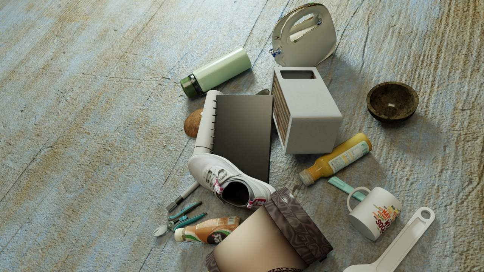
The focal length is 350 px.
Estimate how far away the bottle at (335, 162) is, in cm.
85.7
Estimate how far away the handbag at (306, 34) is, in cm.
101.9
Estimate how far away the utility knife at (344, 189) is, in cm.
82.3
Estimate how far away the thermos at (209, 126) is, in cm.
100.0
